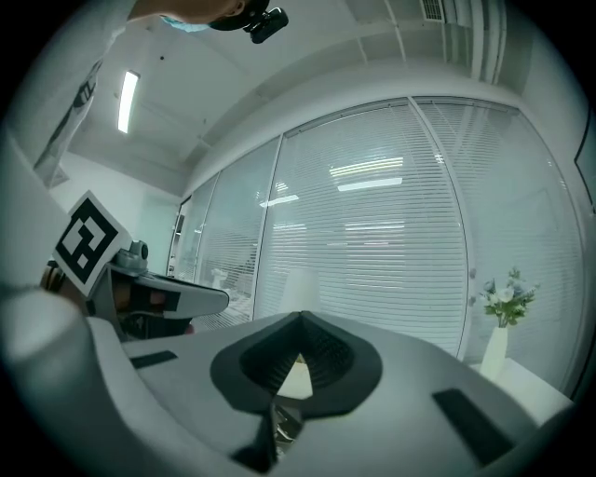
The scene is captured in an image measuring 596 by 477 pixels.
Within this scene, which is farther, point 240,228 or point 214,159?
point 214,159

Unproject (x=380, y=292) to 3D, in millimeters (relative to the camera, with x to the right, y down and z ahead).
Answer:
(334, 219, 514)

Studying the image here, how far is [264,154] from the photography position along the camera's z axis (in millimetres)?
1204

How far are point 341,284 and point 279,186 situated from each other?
0.765 metres

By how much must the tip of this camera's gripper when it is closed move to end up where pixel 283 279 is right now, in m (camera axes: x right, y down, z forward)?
(-0.083, 0.172, 0.663)

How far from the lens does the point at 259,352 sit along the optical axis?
0.058 m

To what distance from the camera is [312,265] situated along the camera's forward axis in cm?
70.2

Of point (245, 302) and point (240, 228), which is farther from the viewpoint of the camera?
point (240, 228)

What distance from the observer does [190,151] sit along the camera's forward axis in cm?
224.1

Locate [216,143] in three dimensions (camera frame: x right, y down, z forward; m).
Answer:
(-1.624, -1.881, 2.191)

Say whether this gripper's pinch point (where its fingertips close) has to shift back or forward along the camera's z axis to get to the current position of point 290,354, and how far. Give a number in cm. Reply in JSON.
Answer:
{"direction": "back", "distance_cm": 2.3}

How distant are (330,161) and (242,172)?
952 millimetres

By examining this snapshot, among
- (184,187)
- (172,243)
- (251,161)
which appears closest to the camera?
(251,161)

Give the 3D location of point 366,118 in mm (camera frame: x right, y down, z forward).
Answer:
(468, -845, 749)

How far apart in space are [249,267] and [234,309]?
1.174 ft

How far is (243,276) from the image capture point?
37.22 inches

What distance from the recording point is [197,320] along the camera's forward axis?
1.189 meters

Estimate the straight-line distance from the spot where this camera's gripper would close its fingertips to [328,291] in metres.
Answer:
0.573

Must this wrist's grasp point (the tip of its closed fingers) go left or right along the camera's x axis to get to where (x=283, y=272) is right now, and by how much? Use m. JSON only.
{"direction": "left", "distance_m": 0.084}

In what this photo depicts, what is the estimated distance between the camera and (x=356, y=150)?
73.4 centimetres

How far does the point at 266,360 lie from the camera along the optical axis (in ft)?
0.205

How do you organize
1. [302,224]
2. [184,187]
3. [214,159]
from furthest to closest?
1. [184,187]
2. [214,159]
3. [302,224]

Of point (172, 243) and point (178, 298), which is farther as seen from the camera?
point (172, 243)

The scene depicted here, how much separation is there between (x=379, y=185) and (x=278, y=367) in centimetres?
77.0

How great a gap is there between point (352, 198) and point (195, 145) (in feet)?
10.701

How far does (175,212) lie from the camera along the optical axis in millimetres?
2452

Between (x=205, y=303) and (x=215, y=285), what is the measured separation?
1241mm
